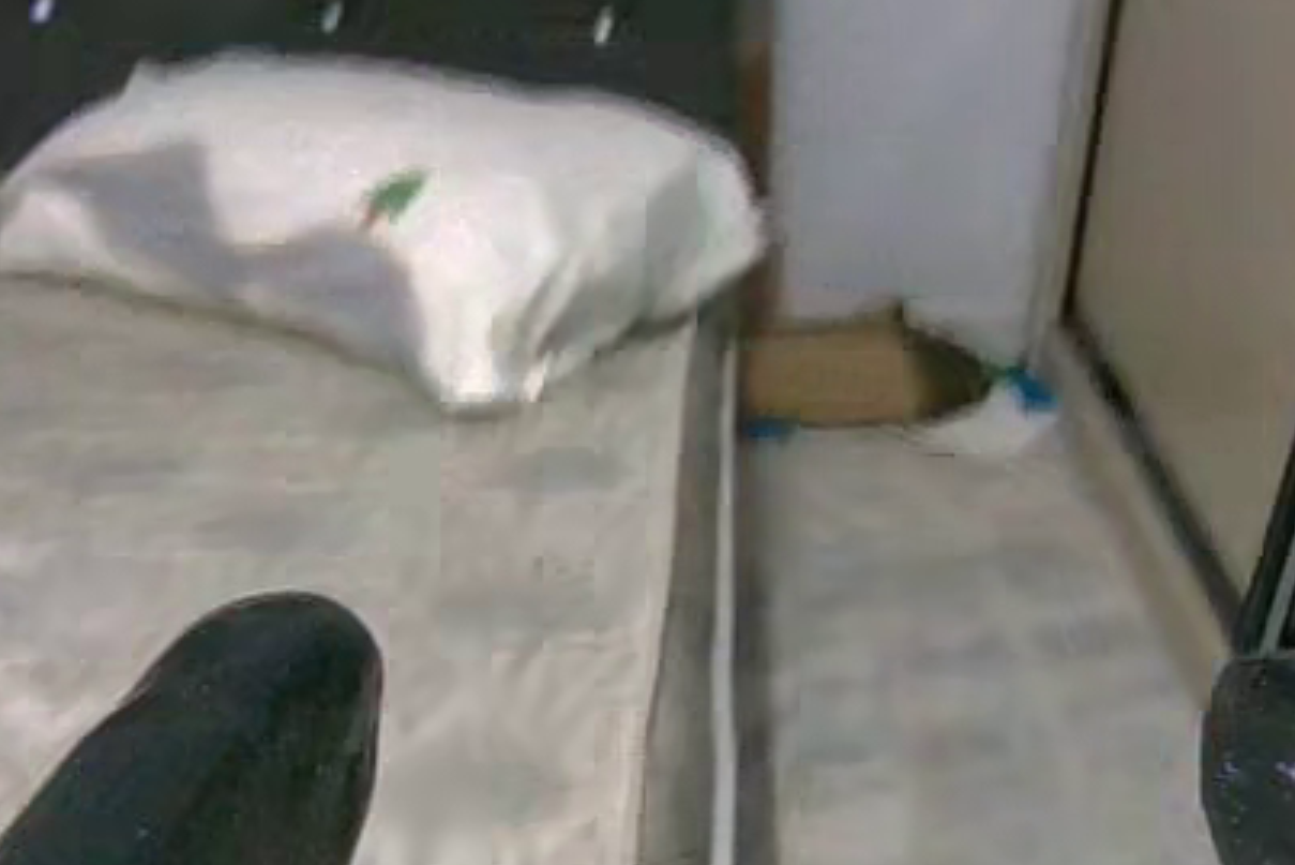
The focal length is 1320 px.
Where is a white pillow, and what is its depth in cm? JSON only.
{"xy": [396, 226], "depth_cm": 93.9}
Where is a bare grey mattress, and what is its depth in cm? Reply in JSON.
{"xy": [59, 673], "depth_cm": 68.0}
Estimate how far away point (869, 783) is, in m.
1.221
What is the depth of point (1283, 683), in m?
0.093
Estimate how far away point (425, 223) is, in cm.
93.5
